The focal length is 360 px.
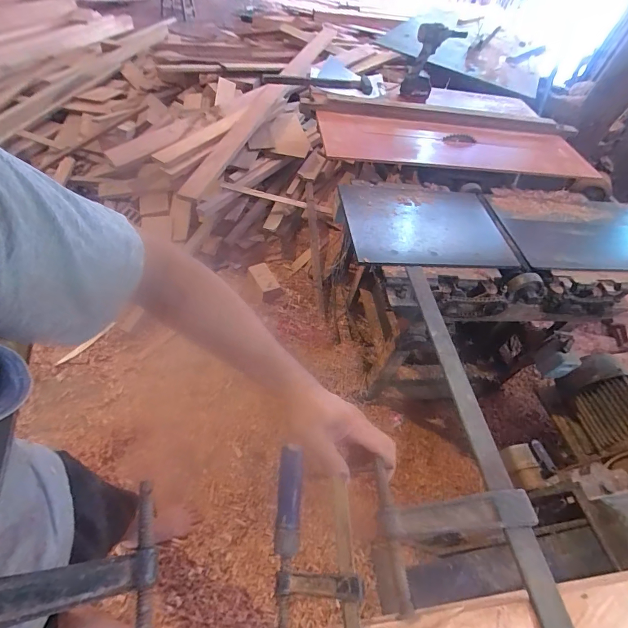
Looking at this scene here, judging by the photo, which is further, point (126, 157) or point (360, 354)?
point (126, 157)

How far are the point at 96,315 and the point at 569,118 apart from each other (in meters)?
2.50

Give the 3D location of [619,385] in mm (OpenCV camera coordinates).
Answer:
(1025, 239, 1194)

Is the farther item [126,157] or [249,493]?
[126,157]

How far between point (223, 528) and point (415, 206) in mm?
1229

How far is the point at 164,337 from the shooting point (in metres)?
1.59

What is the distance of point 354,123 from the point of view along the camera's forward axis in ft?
4.33

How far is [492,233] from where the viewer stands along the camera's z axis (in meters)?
1.09

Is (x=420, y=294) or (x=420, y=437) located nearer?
(x=420, y=294)

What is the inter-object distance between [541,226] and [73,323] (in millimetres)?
1329

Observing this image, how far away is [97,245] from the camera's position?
0.32 metres

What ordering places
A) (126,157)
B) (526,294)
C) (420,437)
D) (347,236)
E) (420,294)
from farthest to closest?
1. (126,157)
2. (347,236)
3. (420,437)
4. (526,294)
5. (420,294)

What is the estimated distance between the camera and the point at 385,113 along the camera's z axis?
133.3cm

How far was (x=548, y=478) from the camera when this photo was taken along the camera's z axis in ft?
2.38

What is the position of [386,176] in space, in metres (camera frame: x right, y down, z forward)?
(0.282, -0.536, 1.386)

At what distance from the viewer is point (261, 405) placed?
58.18 inches

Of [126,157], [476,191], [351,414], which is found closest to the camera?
[351,414]

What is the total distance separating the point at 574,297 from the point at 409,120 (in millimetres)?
860

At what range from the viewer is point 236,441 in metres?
1.40

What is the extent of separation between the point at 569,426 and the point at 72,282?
1.58 metres

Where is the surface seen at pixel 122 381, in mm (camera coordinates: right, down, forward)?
(-787, 277, 1466)

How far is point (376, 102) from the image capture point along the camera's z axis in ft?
4.56

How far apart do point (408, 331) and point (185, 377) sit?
3.163ft
